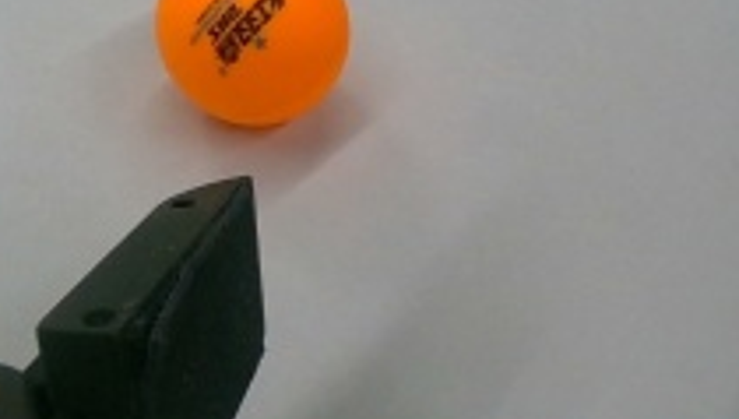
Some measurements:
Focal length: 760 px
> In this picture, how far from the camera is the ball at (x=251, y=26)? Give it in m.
Estimated at 0.146m.
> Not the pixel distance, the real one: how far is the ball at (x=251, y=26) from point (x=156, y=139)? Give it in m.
My estimate is 0.040m.
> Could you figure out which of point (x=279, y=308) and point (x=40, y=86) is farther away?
That's point (x=40, y=86).
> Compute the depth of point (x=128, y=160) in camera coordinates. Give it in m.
Close to 0.168m.
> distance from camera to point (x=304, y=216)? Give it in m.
I'd say 0.165m.
